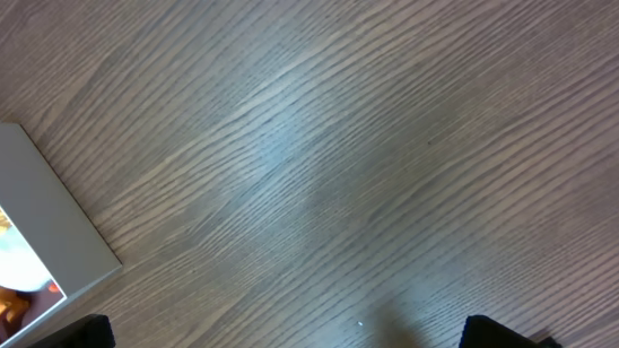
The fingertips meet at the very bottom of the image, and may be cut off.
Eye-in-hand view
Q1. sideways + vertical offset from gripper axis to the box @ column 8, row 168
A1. 258 mm to the left and 43 mm down

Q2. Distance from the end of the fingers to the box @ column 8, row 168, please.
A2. 362 mm

